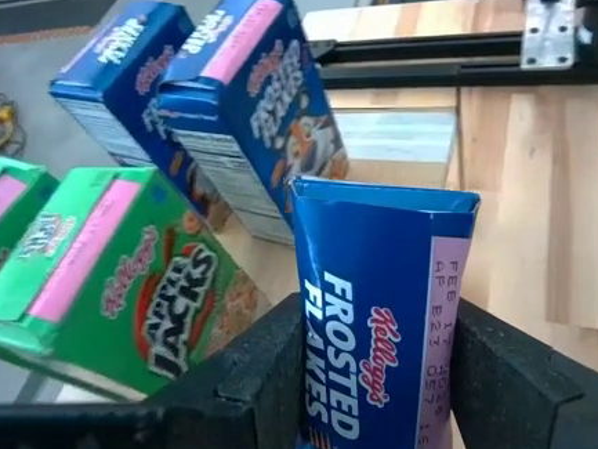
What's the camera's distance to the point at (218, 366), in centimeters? 6.9 cm.
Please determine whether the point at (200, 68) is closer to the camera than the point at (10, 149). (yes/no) Yes.
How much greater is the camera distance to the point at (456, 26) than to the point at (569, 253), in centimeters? 21.0 cm.
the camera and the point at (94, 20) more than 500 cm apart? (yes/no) No.
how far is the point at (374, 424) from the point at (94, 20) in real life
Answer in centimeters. 365.8 cm.
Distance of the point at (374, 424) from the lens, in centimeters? 8.8 cm.
